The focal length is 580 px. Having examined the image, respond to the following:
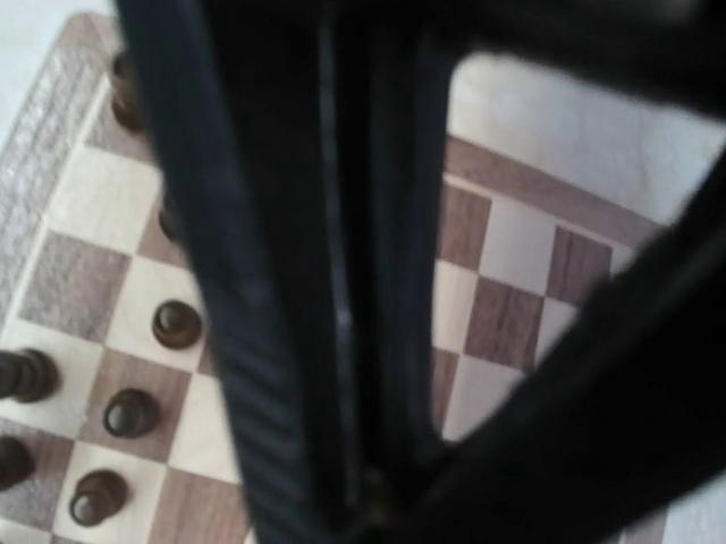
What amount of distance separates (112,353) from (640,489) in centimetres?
17.0

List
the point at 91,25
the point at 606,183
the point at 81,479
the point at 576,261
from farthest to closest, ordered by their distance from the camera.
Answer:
the point at 606,183, the point at 576,261, the point at 91,25, the point at 81,479

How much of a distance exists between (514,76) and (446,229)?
4.14 inches

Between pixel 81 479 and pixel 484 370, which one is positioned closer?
pixel 81 479

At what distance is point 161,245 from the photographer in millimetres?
184

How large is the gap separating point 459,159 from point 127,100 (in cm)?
12.2

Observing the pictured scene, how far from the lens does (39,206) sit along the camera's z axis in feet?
0.574

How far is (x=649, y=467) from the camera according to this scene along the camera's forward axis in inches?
1.22

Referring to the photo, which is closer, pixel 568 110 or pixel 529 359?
pixel 529 359

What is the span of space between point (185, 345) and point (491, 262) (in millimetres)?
114

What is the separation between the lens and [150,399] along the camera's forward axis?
0.174 meters

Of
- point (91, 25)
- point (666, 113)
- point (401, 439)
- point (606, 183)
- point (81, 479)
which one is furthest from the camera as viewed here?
point (666, 113)

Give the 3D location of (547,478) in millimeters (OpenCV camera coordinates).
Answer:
(12, 13, 34)

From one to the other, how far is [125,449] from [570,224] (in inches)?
7.30

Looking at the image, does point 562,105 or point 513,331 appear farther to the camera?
point 562,105

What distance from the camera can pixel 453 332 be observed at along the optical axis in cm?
20.5

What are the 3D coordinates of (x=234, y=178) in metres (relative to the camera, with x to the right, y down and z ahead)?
(-0.009, -0.007, 0.040)

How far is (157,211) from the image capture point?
0.185m

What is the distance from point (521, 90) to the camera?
0.266 meters

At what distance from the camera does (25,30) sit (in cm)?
20.7

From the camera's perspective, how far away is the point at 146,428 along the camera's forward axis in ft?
0.545

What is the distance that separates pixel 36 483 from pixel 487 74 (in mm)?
248

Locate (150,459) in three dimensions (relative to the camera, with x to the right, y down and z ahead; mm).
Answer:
(-65, 58, 170)
